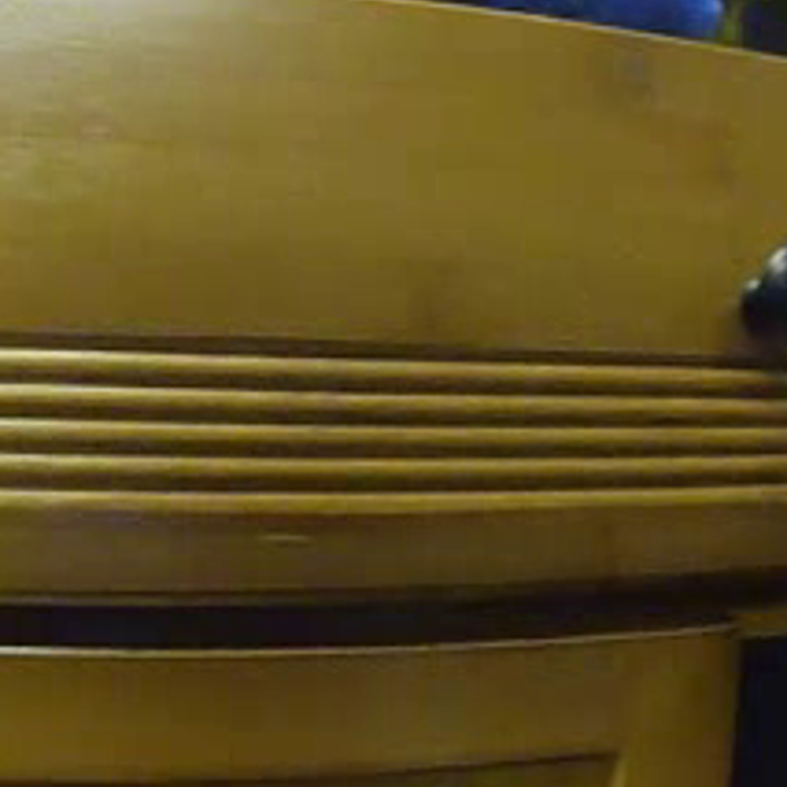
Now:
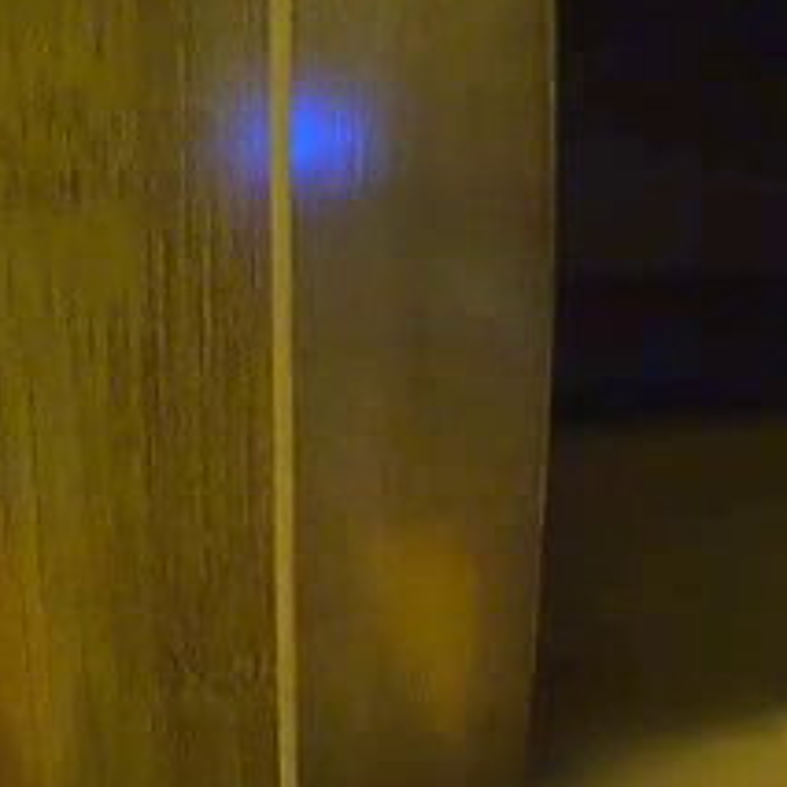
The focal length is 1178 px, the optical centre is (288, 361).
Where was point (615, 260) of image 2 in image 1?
hidden
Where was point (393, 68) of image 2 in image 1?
out of view
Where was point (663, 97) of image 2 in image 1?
hidden
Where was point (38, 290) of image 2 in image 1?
out of view
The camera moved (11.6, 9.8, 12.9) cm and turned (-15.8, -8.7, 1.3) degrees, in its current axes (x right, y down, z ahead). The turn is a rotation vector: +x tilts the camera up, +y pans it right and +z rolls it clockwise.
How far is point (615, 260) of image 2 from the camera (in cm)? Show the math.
Match in image 1: hidden, so can't triangulate
Depth ≈ 42.7 cm
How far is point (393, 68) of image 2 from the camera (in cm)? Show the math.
Match in image 1: out of view, so can't triangulate
Depth ≈ 12.6 cm
